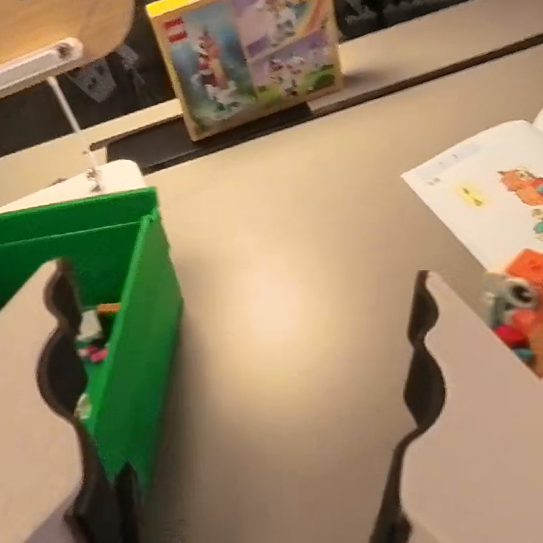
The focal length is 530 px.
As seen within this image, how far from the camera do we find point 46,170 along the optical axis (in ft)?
2.244

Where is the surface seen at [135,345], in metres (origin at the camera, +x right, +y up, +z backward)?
(-0.085, -0.047, -0.318)

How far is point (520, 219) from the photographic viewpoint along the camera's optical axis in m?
0.433

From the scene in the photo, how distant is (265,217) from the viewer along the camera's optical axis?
1.686 feet

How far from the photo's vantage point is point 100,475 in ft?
0.242

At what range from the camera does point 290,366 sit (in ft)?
1.241

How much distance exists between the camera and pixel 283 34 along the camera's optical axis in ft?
1.996

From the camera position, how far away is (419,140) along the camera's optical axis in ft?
1.825

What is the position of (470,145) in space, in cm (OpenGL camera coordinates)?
(17.8, 11.0, -51.1)

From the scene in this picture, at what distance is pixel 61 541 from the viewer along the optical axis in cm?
6.3

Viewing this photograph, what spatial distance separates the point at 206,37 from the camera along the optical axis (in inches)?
23.11
